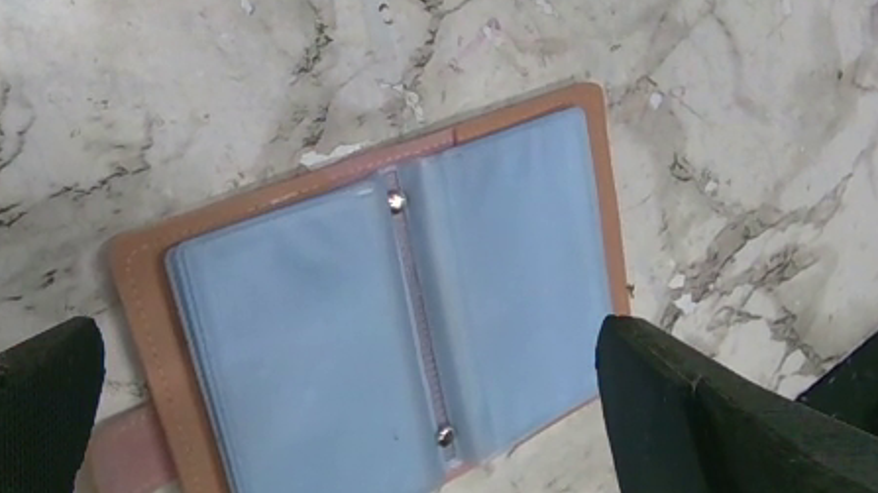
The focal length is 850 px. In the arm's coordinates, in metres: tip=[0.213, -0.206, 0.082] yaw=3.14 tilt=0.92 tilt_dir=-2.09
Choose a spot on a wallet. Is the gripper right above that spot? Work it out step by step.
Wallet: at (368, 305)
Spot straight below the gripper: (214, 283)
Gap right in the image ~ 0.043 m
Gap up in the image ~ -0.010 m
Image right, in the arm's axes = (cos(yaw), sin(yaw)) = (cos(3.14), sin(3.14)) = (-1.000, 0.002)
Image up, in the arm's axes = (-sin(yaw), cos(yaw)) = (-0.002, -1.000)
Move = gap right * image right + gap up * image up = 0.043 * (-1.000, 0.002) + (-0.010) * (-0.002, -1.000) = (-0.043, 0.010) m
Goal = tip + move = (0.213, -0.206) + (-0.043, 0.010) = (0.170, -0.196) m
Distance to move = sqrt((-0.043)**2 + 0.010**2) = 0.044 m
Lined up (within 0.02 m)? 0.044 >= 0.02, so no
